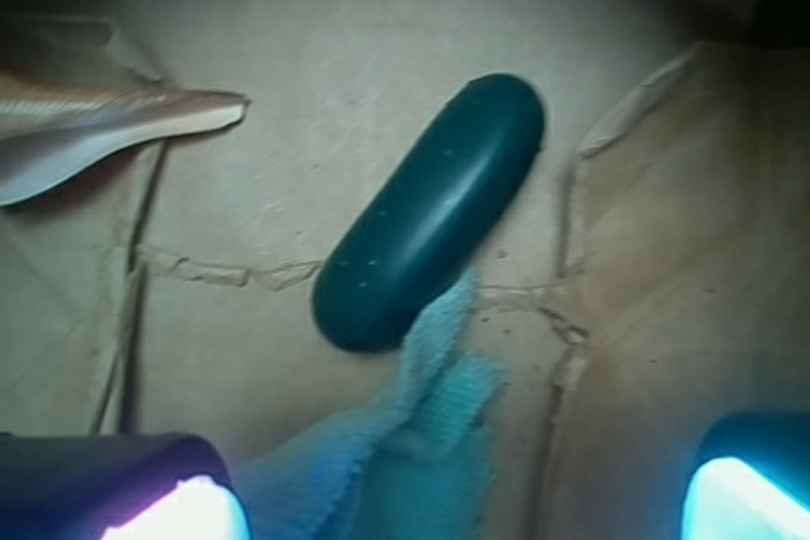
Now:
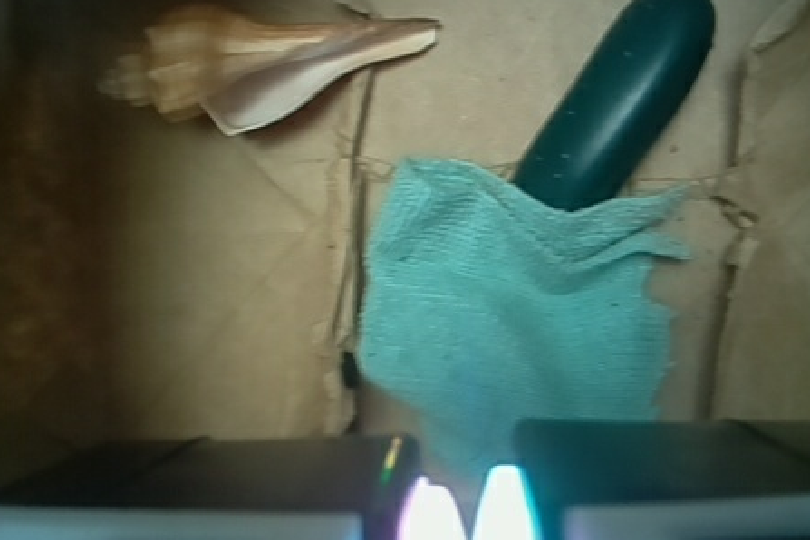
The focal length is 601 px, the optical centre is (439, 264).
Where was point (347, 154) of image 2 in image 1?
[123, 242]
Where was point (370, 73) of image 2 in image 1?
[161, 148]
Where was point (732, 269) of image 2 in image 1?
[559, 391]
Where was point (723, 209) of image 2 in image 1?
[552, 322]
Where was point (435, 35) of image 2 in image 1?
[242, 111]
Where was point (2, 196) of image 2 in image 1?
out of view
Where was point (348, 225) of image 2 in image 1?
[123, 325]
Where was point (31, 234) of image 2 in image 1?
out of view
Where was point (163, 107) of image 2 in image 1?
out of view
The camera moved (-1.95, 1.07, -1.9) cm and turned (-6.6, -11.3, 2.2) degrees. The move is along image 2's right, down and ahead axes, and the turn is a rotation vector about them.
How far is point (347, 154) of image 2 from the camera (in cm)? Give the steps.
In image 1: (123, 242)
Lens distortion: small
Corrected for the turn = (123, 242) rotated by (6.6, 11.3, -2.2) degrees = (258, 186)
Shift in x = 258 - 347 = -89 px
Pixels from centre = 258 - 439 = -181 px
Depth = (focal length × move right - pixels from centre × move ahead) / shift = (601 × (-1.95) - (-181) × (-1.9)) / (-89) = (-1171.95 - 343.9) / (-89) = -1515.85 / (-89) = 17.0 cm
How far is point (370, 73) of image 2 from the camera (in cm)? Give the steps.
In image 1: (161, 148)
Lens distortion: small
Corrected for the turn = (161, 148) rotated by (6.6, 11.3, -2.2) degrees = (284, 93)
Shift in x = 284 - 370 = -86 px
Pixels from centre = 284 - 439 = -155 px
Depth = (focal length × move right - pixels from centre × move ahead) / shift = (601 × (-1.95) - (-155) × (-1.9)) / (-86) = (-1171.95 - 294.5) / (-86) = -1466.45 / (-86) = 17.1 cm
